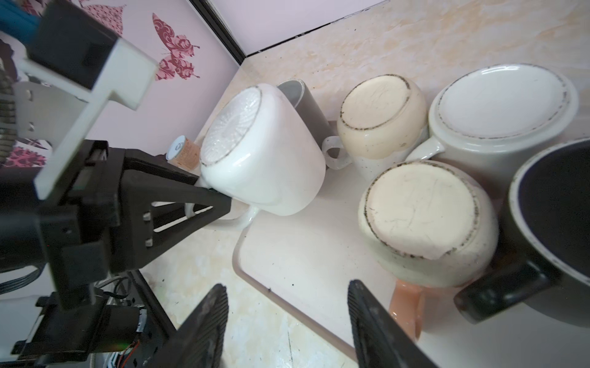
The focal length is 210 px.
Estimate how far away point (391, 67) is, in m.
0.348
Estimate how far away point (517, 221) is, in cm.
11.0
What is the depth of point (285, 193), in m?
0.169
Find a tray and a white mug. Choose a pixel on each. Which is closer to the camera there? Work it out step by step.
Tray: pixel (287, 254), depth ~ 28.8 cm
White mug: pixel (265, 152), depth ~ 14.2 cm
Comparison: 14.2 < 28.8
Answer: white mug
